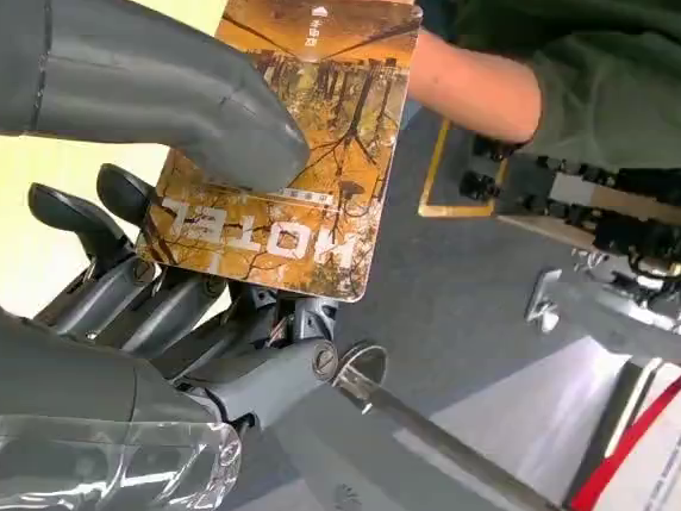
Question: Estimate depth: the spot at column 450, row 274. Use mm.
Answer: About 2373 millimeters

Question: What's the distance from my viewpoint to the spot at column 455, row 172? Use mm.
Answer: About 2103 millimeters

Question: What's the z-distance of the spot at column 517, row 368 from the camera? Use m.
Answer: About 3.616 meters

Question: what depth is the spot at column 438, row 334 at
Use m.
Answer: About 2.513 meters

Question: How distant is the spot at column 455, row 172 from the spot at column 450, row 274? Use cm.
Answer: About 50.1 centimeters

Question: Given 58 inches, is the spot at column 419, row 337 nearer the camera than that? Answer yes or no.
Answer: No

